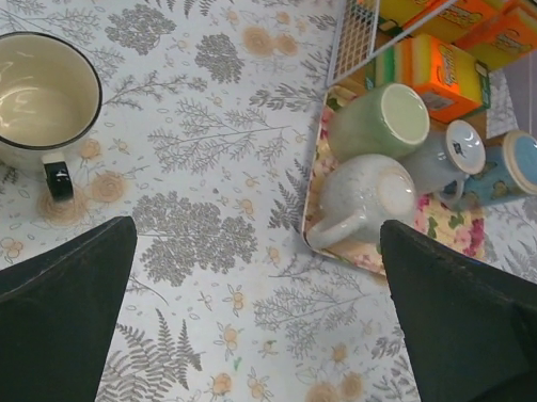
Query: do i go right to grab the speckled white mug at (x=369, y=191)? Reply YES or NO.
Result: YES
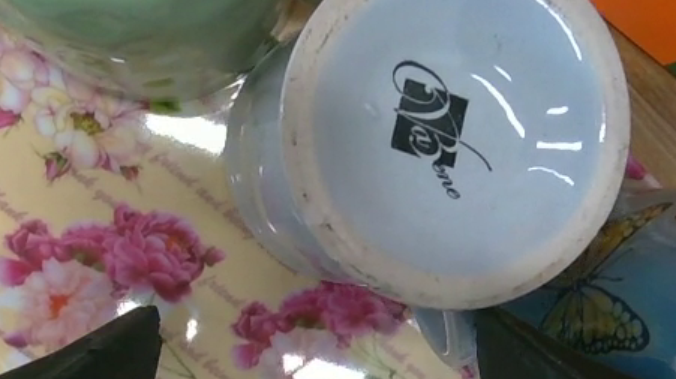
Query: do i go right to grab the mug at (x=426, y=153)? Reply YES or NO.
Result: YES
